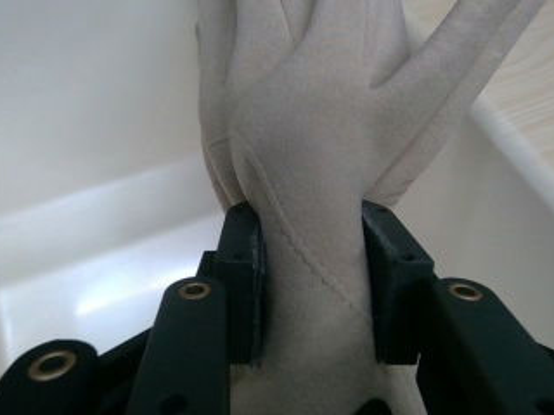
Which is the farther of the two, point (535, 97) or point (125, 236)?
point (535, 97)

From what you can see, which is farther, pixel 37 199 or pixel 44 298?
pixel 37 199

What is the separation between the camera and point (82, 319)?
21.7 cm

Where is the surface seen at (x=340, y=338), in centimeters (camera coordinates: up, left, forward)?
(-2.9, -1.4, 8.2)

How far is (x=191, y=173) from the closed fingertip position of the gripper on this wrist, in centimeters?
17.2

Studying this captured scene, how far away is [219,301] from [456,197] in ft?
0.831

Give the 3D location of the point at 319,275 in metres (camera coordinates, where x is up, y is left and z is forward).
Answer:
(-0.016, -0.010, 0.086)

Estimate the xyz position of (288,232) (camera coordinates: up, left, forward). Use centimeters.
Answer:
(-0.6, -0.3, 8.9)

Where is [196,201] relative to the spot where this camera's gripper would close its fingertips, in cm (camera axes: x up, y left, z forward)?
(1.1, 6.5, 14.6)

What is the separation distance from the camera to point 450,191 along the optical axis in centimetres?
27.9

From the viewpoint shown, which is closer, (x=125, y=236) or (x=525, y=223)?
(x=125, y=236)

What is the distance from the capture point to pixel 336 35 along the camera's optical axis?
0.358 ft

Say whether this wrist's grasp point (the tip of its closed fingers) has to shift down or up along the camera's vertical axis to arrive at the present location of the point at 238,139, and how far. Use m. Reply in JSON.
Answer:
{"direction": "up", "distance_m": 0.024}

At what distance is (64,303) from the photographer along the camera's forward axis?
0.220 meters

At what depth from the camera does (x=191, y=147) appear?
26.9cm

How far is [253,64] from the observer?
111 millimetres

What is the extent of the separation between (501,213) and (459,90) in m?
0.193

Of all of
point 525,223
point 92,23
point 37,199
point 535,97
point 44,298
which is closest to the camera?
point 92,23

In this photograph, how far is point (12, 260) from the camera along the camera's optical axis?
22.8 centimetres

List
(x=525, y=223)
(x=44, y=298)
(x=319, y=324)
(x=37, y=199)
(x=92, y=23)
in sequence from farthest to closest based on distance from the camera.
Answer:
(x=525, y=223)
(x=37, y=199)
(x=44, y=298)
(x=92, y=23)
(x=319, y=324)

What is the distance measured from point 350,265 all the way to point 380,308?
0.038 ft

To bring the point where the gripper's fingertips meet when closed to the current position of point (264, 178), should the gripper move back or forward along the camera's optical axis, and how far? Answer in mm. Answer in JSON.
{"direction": "back", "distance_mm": 19}

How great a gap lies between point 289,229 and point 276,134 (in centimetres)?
2.5

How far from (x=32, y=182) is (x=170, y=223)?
9.2 centimetres

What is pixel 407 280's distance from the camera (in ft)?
0.253

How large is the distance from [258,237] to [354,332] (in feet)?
0.099

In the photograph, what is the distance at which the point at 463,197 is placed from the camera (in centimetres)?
27.7
